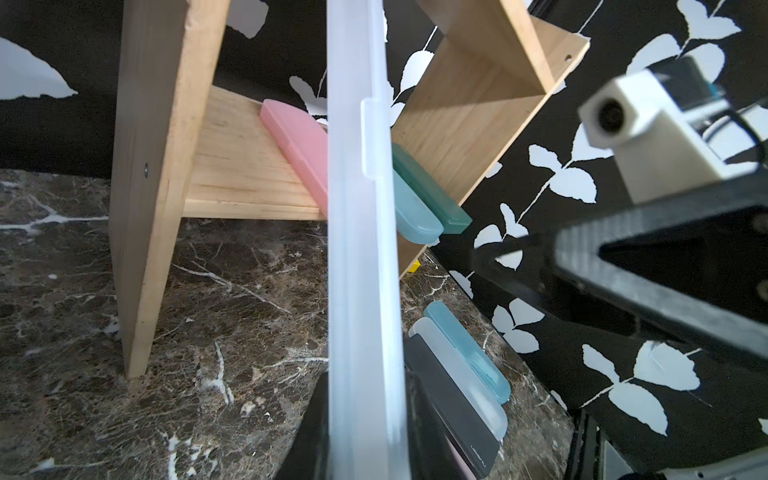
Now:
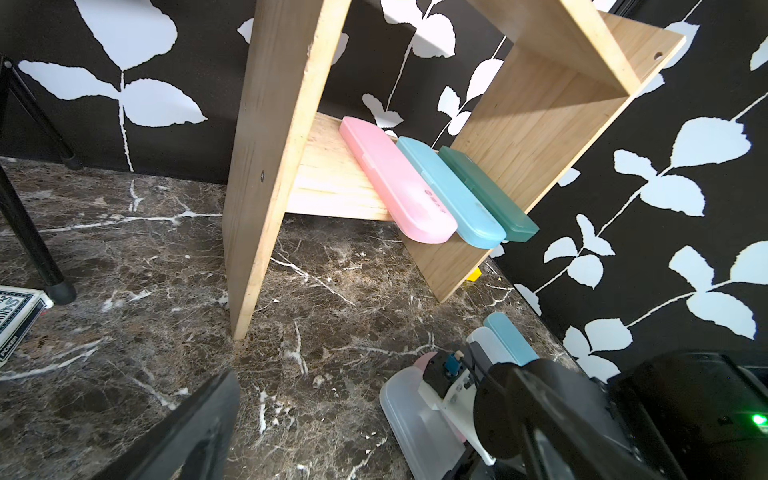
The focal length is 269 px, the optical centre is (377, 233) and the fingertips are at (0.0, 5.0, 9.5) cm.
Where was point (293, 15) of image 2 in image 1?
out of view
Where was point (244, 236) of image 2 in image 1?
[131, 246]
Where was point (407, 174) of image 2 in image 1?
[340, 167]
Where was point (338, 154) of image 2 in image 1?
[258, 143]
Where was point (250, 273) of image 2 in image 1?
[140, 294]
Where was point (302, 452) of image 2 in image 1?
out of view
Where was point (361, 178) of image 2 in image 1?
[286, 171]
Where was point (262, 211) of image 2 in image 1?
[148, 215]
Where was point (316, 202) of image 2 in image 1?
[226, 201]
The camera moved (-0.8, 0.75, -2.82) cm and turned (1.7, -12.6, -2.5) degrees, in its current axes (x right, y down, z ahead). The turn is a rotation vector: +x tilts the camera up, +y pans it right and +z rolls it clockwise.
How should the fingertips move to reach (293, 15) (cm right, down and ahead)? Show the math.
Match in image 1: out of view, so can't triangulate
Depth by eye ≈ 18.3 cm
Right of the camera ≈ -5.7 cm
Down from the camera ≈ -13.9 cm
Offset = (right, down, depth) - fingertips = (-5.7, -13.9, 18.3) - (0.0, 5.0, 9.5) = (-5.7, -18.9, 8.8) cm
Between the fingers? no
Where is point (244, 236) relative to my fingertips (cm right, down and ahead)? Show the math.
Match in image 1: (131, 246)
Lens distortion: small
With the camera's turn undone = (131, 246) rotated by (-1.7, 12.6, 2.5) degrees = (222, 244)
Disparity in x = 222 - 244 = -22 px
Pixels from centre = 222 - 377 = -155 px
Depth = (focal length · move right - pixels from centre · move ahead) / disparity = (269 · (-0.8) - (-155) · (-2.82)) / (-22) = (-215.2 - 437.1) / (-22) = -652.3 / (-22) = 29.6 cm
Right of the camera = (x - centre x) · depth / focal length = (244 - 377) · 29.6 / 269 = -14.6 cm
Down from the camera = (y - centre y) · depth / focal length = (236 - 233) · 29.6 / 269 = 0.3 cm
Offset = (right, down, depth) - fingertips = (-14.6, 0.3, 29.6) - (0.0, 5.0, 9.5) = (-14.6, -4.7, 20.1) cm
Between the fingers? no
